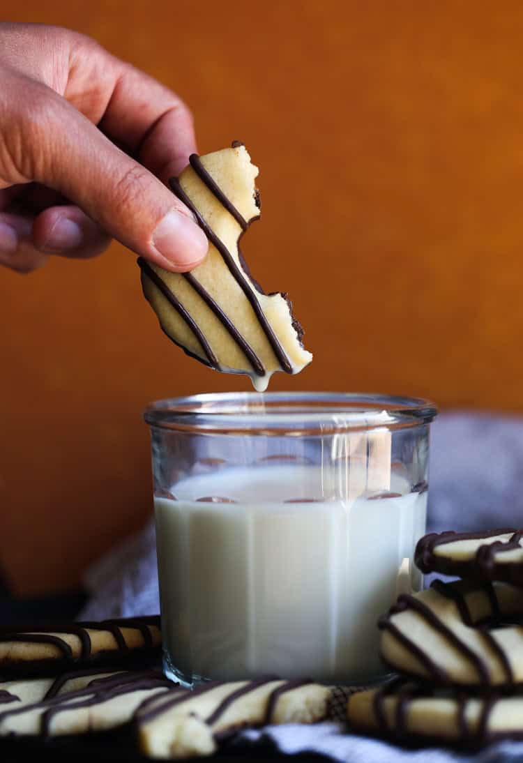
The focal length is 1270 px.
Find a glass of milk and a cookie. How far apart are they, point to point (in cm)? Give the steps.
Glass of milk: at (284, 529), depth: about 35.3 cm
Cookie: at (225, 279), depth: about 38.8 cm
Offset in the image plane: about 7.4 cm
Depth offset = 38.8 - 35.3 = 3.5 cm
Total distance = sqrt(offset in the image plane^2 + depth offset^2) = sqrt(7.4^2 + 3.5^2) = 8.2 cm
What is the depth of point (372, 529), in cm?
36.1
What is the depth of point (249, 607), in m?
0.358
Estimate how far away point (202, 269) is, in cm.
38.9
